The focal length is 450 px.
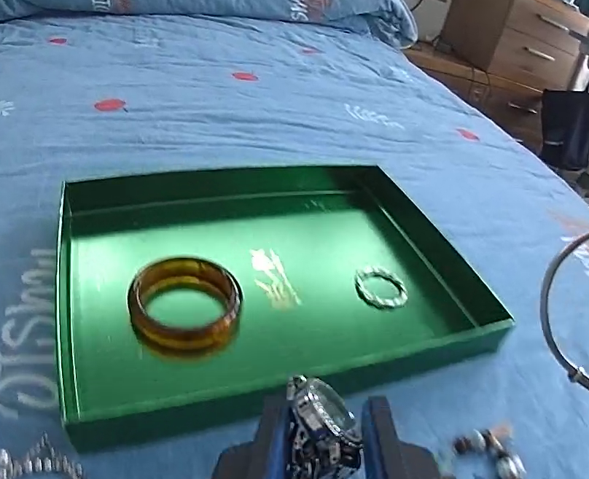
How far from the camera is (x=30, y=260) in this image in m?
0.296

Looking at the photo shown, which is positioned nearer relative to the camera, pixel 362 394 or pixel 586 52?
pixel 362 394

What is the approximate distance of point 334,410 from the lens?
0.112 meters

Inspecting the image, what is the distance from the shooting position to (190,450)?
0.214 metres

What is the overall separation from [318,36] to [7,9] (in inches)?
33.29

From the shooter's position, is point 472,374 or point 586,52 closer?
point 472,374

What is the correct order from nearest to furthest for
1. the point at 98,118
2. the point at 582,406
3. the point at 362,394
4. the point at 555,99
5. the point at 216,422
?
the point at 216,422, the point at 362,394, the point at 582,406, the point at 98,118, the point at 555,99

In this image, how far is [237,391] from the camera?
212mm

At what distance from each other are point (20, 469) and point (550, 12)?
2013 mm

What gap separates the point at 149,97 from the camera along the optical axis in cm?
56.9

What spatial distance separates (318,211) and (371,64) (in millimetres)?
693

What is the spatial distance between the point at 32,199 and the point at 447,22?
1950mm

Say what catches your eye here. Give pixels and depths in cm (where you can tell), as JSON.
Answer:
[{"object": "silver wristwatch", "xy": [321, 441], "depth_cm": 10.1}, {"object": "small twisted silver ring", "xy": [381, 288]}, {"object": "green tray", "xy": [186, 415], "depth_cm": 20.9}, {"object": "beaded bracelet", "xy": [501, 458]}, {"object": "amber bangle", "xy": [184, 305]}]

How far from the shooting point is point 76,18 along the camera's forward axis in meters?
0.935

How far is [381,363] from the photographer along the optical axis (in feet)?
0.803

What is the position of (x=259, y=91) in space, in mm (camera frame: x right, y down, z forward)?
(-54, -225, 654)

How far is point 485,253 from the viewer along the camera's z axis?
1.372 ft

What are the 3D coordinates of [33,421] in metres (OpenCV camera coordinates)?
(-0.147, 0.095, 0.203)
